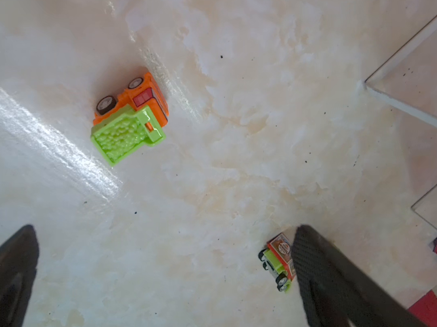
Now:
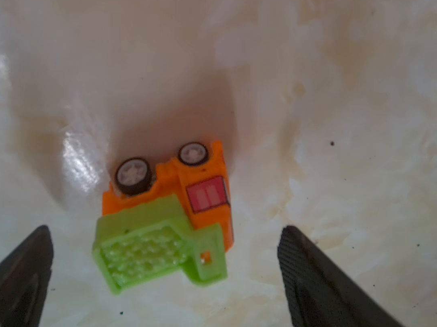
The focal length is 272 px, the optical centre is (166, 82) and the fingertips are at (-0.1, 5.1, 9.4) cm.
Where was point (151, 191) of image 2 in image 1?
[115, 107]
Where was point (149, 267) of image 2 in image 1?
[123, 141]
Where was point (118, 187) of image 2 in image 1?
[98, 112]
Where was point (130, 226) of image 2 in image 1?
[106, 122]
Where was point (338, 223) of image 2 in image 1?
[255, 110]
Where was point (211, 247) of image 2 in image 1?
[149, 119]
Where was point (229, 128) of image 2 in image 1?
[154, 64]
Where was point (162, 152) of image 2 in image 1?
[120, 89]
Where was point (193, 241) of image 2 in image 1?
[138, 118]
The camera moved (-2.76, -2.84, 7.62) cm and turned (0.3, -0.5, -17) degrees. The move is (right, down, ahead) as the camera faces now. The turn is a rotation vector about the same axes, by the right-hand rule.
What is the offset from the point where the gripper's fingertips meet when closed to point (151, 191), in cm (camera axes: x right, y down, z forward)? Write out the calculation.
In image 1: (115, 107)
Lens distortion: small
Corrected for the turn = (115, 107) rotated by (-0.3, 0.5, 17) degrees = (112, 93)
Shift in y = 93 - 191 = -98 px
Pixels from centre = 93 - 82 = 11 px
Depth = (focal length · move down - pixels from centre · move ahead) / shift = (272 · (-2.84) - 11 · 7.62) / (-98) = (-772.48 - 83.82) / (-98) = -856.3 / (-98) = 8.7 cm
Right of the camera ≈ -0.5 cm
Down from the camera ≈ 3.3 cm
From the fingertips = (right, down, depth) - fingertips = (-0.5, 3.3, 8.7) - (-0.1, 5.1, 9.4) = (-0.4, -1.8, -0.7) cm
Would closing now pinch that exact spot? no
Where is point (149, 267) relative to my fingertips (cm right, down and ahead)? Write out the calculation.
In image 1: (123, 141)
Lens distortion: small
Corrected for the turn = (123, 141) rotated by (-0.3, 0.5, 17) degrees = (110, 128)
Shift in y = 128 - 267 = -139 px
Pixels from centre = 128 - 82 = 46 px
Depth = (focal length · move down - pixels from centre · move ahead) / shift = (272 · (-2.84) - 46 · 7.62) / (-139) = (-772.48 - 350.52) / (-139) = -1123 / (-139) = 8.1 cm
Right of the camera ≈ -0.5 cm
Down from the camera ≈ 5.2 cm
From the fingertips = (right, down, depth) - fingertips = (-0.5, 5.2, 8.1) - (-0.1, 5.1, 9.4) = (-0.4, 0.1, -1.3) cm
Would closing now pinch that exact spot? yes
